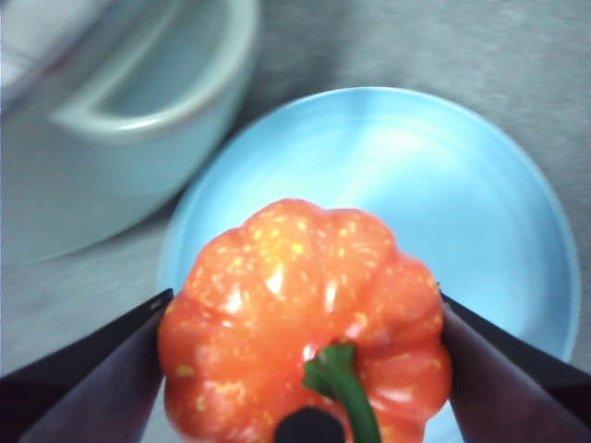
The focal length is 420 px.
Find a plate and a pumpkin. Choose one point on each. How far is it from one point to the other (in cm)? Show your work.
Plate: at (480, 194), depth ≈ 23.0 cm
Pumpkin: at (305, 315), depth ≈ 9.1 cm
Gap in the image plane ≈ 10.4 cm
Depth gap = 23.0 - 9.1 = 13.9 cm
Distance = √(gap in the image plane² + depth gap²) = √(10.4² + 13.9²) = 17.4 cm
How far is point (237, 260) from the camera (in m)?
0.10
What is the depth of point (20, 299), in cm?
24.9
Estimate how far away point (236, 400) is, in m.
0.09
